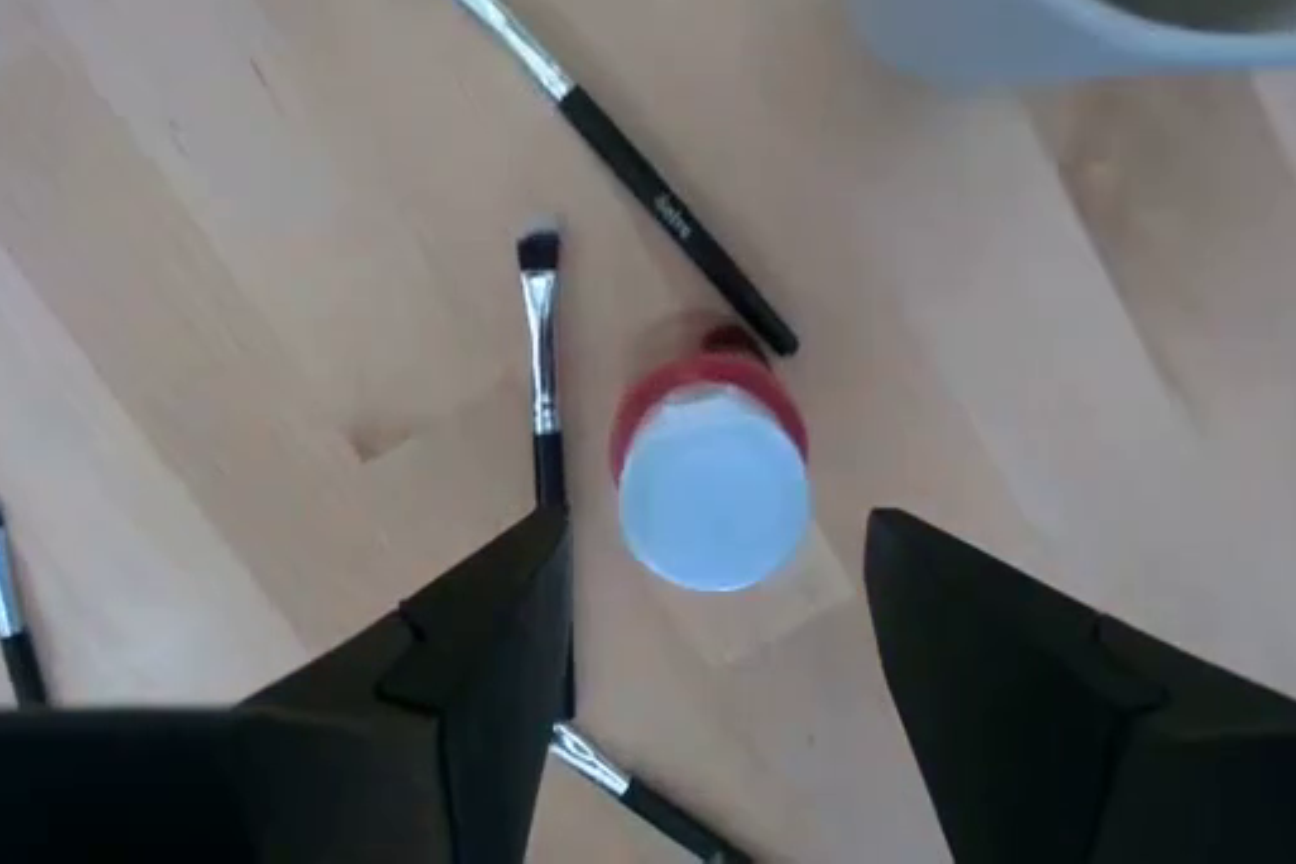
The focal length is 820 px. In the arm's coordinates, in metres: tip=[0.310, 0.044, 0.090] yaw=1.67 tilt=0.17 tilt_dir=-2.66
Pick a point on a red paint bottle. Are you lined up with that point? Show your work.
Red paint bottle: at (711, 478)
Spot straight below the gripper: (729, 530)
Error right in the picture ~ -0.003 m
Error up in the picture ~ 0.007 m
Picture right, in the arm's axes = (cos(yaw), sin(yaw)) = (cos(1.67), sin(1.67)) = (-0.099, 0.995)
Picture up, in the arm's axes = (-sin(yaw), cos(yaw)) = (-0.995, -0.099)
Move = error right * picture right + error up * picture up = -0.003 * (-0.099, 0.995) + 0.007 * (-0.995, -0.099) = (-0.007, -0.004) m
Goal = tip + move = (0.310, 0.044) + (-0.007, -0.004) = (0.303, 0.040) m
Distance to move = sqrt((-0.007)**2 + (-0.004)**2) = 0.008 m
Lined up (within 0.02 m)? 0.008 < 0.02, so yes
